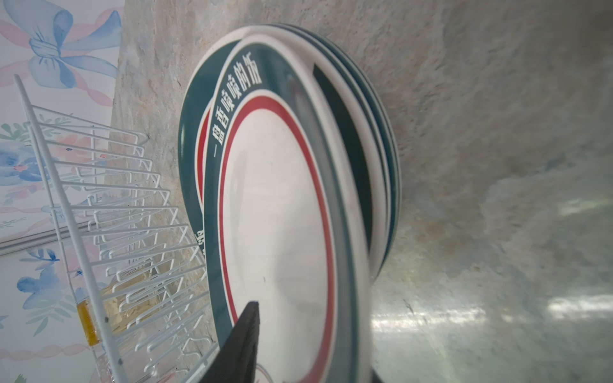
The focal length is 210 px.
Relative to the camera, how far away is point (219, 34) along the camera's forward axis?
181 mm

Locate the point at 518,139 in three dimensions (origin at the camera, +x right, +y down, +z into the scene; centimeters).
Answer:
(8.9, -1.9, 8.4)

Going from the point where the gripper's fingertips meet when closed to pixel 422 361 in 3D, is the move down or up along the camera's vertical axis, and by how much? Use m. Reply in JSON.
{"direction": "down", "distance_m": 0.043}

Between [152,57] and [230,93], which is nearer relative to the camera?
[230,93]

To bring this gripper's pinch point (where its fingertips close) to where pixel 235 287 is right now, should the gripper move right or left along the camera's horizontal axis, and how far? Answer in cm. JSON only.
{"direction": "left", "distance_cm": 4.0}

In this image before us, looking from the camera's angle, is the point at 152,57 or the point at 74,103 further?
the point at 74,103

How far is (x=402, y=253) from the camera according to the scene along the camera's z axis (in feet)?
0.395

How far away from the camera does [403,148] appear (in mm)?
110

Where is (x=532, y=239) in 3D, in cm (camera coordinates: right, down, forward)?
(9.8, 1.8, 8.7)

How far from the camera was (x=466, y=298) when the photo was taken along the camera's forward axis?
0.105 metres

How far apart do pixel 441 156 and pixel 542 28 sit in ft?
0.160

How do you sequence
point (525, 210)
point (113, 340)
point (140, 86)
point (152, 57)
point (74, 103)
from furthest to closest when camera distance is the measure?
point (74, 103) → point (140, 86) → point (152, 57) → point (113, 340) → point (525, 210)

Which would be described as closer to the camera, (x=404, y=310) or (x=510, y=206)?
(x=510, y=206)

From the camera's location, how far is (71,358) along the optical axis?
2.139 feet

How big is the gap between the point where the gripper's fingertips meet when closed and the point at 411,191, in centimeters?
8.3

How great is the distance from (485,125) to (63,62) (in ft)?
1.761

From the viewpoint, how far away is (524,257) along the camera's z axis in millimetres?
89

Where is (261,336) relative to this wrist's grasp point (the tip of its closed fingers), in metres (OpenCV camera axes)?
(-0.017, 0.036, 0.042)

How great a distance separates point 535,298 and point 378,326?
3.09 inches

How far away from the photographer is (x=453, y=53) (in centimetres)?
9.1

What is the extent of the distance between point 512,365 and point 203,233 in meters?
0.206

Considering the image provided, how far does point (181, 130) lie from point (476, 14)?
188 millimetres

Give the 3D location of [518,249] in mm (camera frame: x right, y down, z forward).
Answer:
(96, 23, 90)

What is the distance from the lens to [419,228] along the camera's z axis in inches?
4.43

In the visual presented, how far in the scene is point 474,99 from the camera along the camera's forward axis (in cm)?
8.9

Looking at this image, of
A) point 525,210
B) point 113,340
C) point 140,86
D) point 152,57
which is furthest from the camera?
point 140,86

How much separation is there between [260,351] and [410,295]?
0.096 m
